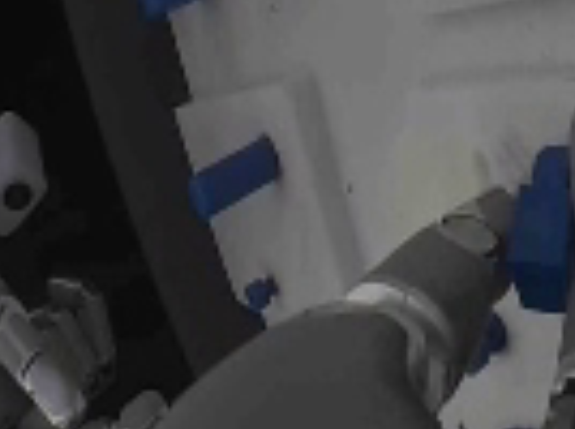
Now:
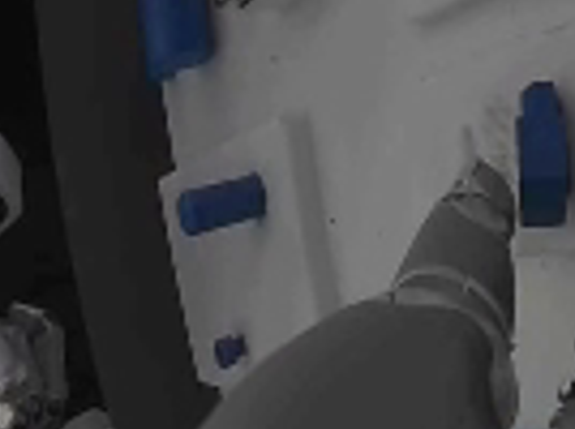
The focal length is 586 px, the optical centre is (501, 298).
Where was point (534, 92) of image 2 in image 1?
[552, 149]
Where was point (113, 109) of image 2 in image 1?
[122, 14]
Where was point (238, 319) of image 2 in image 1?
[266, 265]
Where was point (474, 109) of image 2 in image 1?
[488, 133]
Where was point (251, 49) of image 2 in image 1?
[248, 0]
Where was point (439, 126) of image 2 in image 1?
[454, 143]
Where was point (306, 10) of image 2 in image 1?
out of view
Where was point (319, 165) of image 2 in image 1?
[332, 131]
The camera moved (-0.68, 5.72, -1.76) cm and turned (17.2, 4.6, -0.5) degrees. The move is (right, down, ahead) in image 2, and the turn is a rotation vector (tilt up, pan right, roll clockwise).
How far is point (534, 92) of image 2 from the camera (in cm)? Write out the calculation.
In image 1: (552, 149)
Lens distortion: too large to triangulate
Estimated depth ≈ 14.7 cm
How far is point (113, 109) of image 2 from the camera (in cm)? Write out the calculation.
In image 1: (122, 14)
Lens distortion: too large to triangulate
Estimated depth ≈ 38.9 cm
